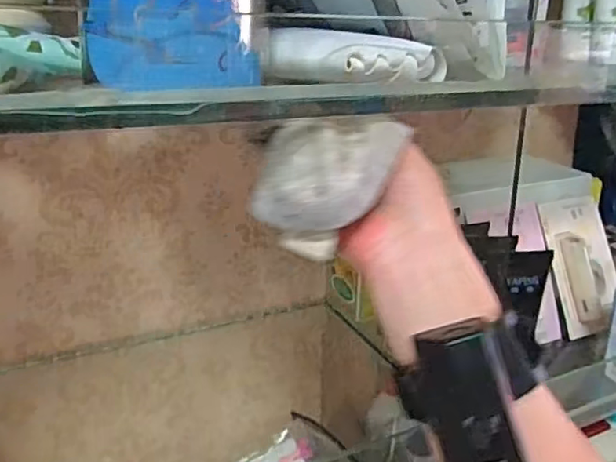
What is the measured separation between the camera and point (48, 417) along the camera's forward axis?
1.800 ft

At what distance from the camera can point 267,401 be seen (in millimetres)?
649

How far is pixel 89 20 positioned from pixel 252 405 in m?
0.472

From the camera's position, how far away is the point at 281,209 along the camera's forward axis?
0.310 metres

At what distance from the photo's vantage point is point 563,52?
0.610m

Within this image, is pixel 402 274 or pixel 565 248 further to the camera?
pixel 565 248

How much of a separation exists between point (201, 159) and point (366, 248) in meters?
0.269

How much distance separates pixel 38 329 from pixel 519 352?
1.334 ft

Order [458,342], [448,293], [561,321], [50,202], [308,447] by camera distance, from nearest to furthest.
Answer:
[458,342]
[448,293]
[50,202]
[561,321]
[308,447]

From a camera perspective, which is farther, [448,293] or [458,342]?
[448,293]

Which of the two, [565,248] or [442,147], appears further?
[442,147]

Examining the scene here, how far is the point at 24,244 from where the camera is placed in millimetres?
488

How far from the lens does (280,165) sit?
310 millimetres

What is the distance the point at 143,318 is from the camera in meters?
0.555

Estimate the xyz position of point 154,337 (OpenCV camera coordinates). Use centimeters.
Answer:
(-14.3, 9.8, 56.6)

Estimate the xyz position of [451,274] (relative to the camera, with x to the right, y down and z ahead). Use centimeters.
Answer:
(7.0, 2.1, 28.7)

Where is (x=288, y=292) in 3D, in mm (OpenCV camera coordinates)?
(-19, 62, 609)

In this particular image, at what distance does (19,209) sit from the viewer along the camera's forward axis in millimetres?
478

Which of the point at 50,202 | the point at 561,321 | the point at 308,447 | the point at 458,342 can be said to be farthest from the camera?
the point at 308,447

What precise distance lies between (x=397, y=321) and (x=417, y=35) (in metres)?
0.160

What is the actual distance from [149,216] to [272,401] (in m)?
0.254

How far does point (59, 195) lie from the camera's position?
487mm

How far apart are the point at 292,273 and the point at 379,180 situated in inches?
12.67
